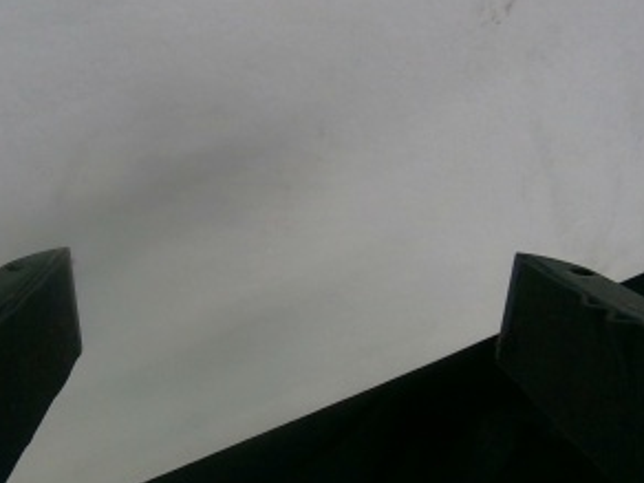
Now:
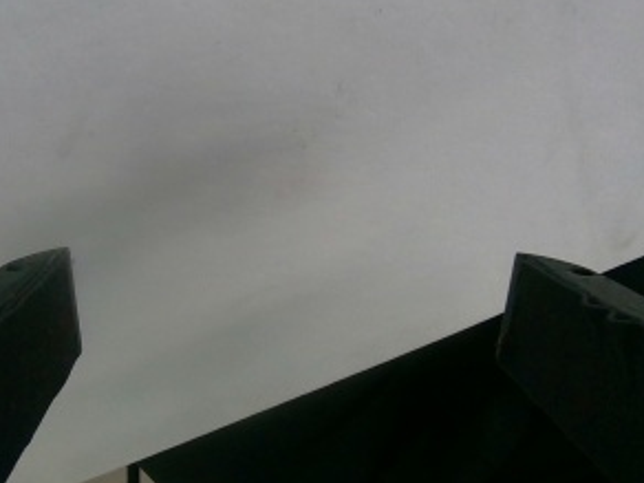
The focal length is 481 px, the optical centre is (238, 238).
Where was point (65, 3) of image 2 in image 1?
[60, 58]
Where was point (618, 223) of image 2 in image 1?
[593, 251]
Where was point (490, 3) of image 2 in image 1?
[464, 50]
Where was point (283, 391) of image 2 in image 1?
[275, 418]
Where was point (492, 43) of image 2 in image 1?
[467, 86]
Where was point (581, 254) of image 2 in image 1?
hidden
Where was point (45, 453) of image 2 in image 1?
out of view
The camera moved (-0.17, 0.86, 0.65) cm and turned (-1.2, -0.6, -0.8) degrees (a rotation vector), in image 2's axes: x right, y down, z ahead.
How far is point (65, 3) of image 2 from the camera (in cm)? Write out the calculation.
Same point in image 1: (60, 58)
Lens distortion: small
Corrected for the turn = (60, 58) rotated by (1.2, 0.6, 0.8) degrees = (67, 45)
Parallax in y = 45 − 3 = 42 px
Pixels from centre = 45 − 238 = -193 px
Depth = (focal length × move down − pixels from centre × move ahead) ÷ parallax = (481 × 0.86 − (-193) × 0.65) ÷ 42 = (413.66 − (-125.45)) ÷ 42 = 539.11 ÷ 42 = 12.8 cm
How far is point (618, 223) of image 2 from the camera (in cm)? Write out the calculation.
Same point in image 1: (593, 251)
Lens distortion: small
Corrected for the turn = (593, 251) rotated by (1.2, 0.6, 0.8) degrees = (601, 246)
Parallax in y = 246 − 223 = 23 px
Pixels from centre = 246 − 238 = 8 px
Depth = (focal length × move down − pixels from centre × move ahead) ÷ parallax = (481 × 0.86 − 8 × 0.65) ÷ 23 = (413.66 − 5.2) ÷ 23 = 408.46 ÷ 23 = 17.8 cm
